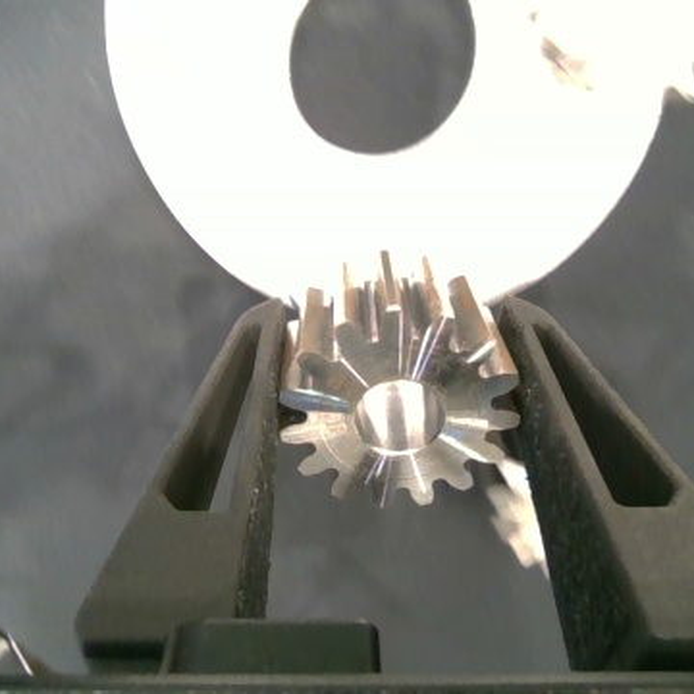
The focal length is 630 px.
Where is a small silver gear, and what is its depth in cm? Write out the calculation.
Location: (398, 373)
Edge pixels: (399, 276), (399, 486)
Size in the image = 486 - 276 = 210 px
Real size ≈ 3.7 cm
Depth = focal length × real size / size in the image = 630 × 3.7 / 210 = 11.1 cm
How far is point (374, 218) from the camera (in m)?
0.172
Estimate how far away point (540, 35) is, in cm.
15.3
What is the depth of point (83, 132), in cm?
17.0
